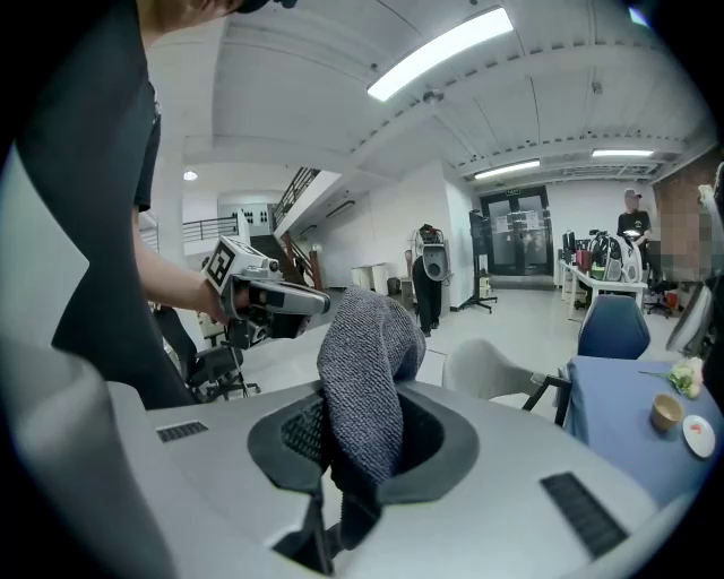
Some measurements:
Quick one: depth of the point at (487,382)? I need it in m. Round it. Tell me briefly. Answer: 0.5 m.
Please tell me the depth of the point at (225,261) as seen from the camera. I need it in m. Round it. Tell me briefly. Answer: I'd estimate 0.2 m.
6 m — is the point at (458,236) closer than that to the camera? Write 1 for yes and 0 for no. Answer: 1
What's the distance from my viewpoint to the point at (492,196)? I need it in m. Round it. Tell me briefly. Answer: It's 3.9 m away.
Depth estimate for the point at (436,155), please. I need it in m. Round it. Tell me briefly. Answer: That's 2.5 m.
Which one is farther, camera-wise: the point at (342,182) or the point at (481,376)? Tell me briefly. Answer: I think the point at (342,182).
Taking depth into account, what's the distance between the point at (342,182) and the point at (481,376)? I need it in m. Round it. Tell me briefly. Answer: Just about 3.4 m.
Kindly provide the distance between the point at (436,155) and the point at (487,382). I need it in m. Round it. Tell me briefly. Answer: I get 3.6 m.
